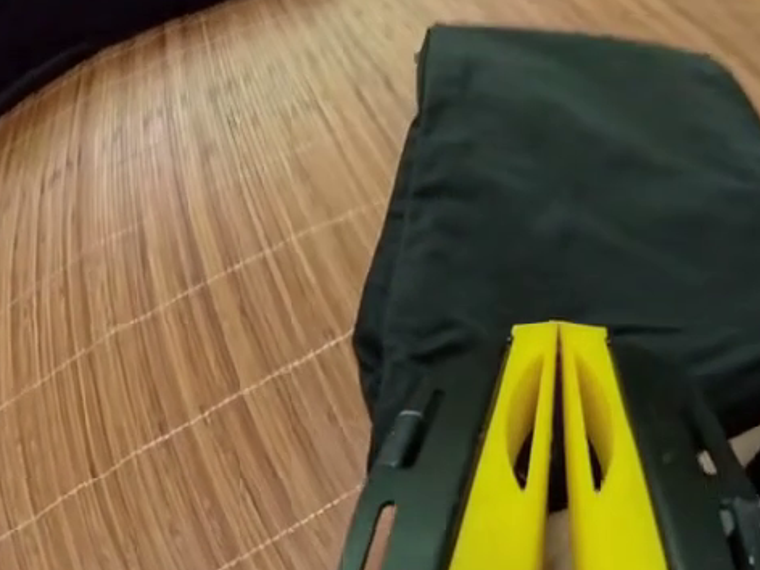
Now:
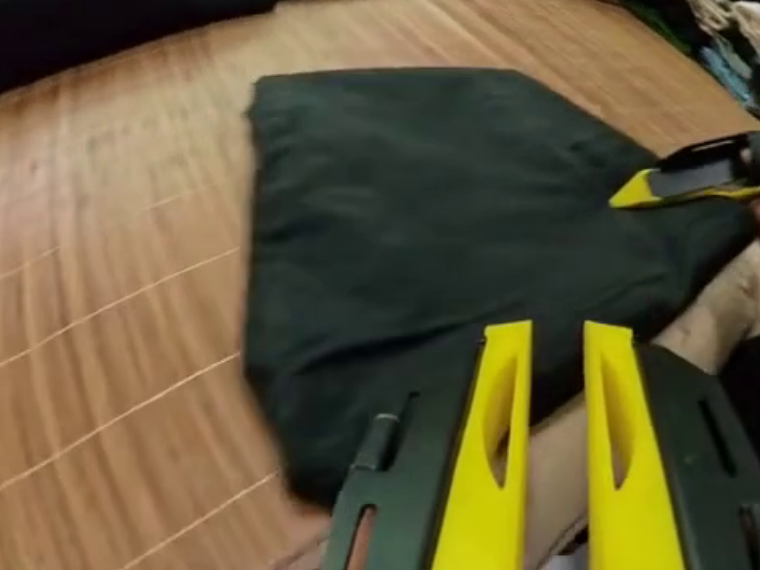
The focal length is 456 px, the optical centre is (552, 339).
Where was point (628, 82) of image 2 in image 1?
[759, 30]
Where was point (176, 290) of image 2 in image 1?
[323, 242]
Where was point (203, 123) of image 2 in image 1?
[335, 67]
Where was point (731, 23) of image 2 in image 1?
out of view
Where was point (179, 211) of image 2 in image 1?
[320, 159]
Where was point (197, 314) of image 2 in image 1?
[351, 267]
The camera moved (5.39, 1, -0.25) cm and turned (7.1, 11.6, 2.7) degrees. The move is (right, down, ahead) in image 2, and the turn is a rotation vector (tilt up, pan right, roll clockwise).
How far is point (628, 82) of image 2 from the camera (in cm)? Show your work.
In image 1: (759, 30)
Lens distortion: too large to triangulate
Depth ~ 78.7 cm
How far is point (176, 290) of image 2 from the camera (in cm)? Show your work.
In image 1: (323, 242)
Lens distortion: too large to triangulate
Depth ~ 25.5 cm
